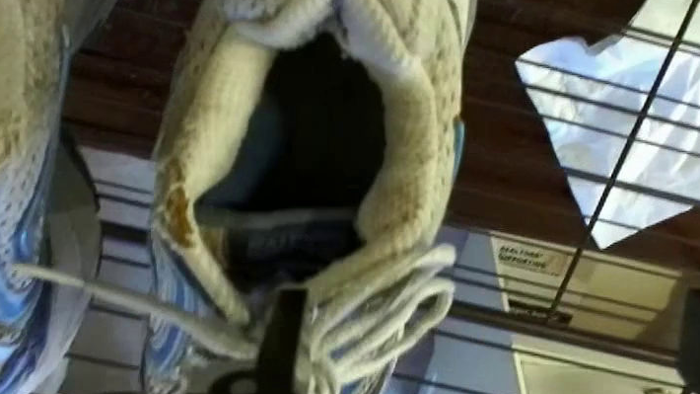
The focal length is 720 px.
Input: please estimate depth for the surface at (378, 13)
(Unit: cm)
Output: 20
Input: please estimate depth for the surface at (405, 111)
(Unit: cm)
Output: 22
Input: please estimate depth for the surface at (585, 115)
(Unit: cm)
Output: 62
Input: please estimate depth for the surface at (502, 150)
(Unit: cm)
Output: 64
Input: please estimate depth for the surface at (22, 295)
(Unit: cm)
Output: 26
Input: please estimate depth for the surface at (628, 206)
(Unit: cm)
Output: 66
